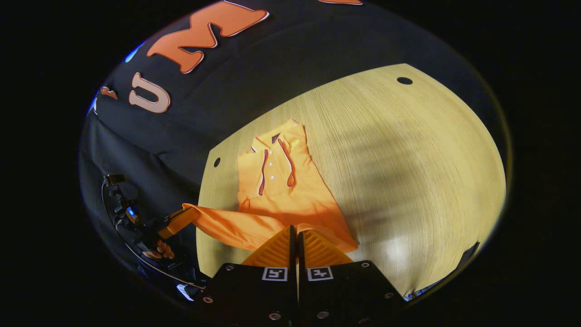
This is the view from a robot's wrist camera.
What's the distance from my viewpoint to pixel (383, 193), in cm? Round it. Number only.
20
What's the distance from my viewpoint to the table @ (408, 159), in cm? Round it. Number only.
20
What's the distance from my viewpoint to pixel (336, 100), in cm? Round it. Number only.
37
What's the distance from my viewpoint to pixel (337, 60), in cm? Round it. Number only.
33
What's the distance from my viewpoint to pixel (302, 180), in cm? Round it. Number only.
29
What's the distance from my viewpoint to pixel (340, 135), in cm? Round it. Number only.
30
Tell me the distance from the viewpoint to pixel (259, 194). Report lengths in cm. Round it. Number only.
33
Tell me how far into the scene pixel (319, 75) sits, measured from the camera. Report lengths in cm. Round it. Number only.
40
